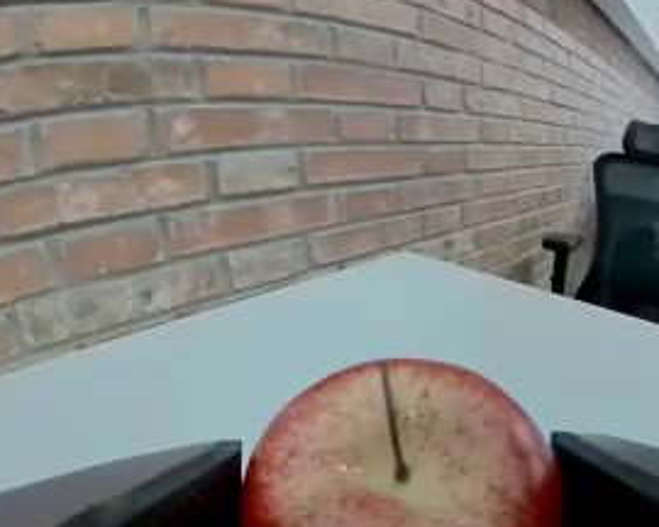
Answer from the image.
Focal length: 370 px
How far back from the lens is the red apple at pixel (401,511)?
The distance between the lens and the red apple at pixel (401,511) is 7.0 cm.
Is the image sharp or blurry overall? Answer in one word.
Blurry
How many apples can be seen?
There is one apple.
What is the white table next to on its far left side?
The white table is next to a brick wall.
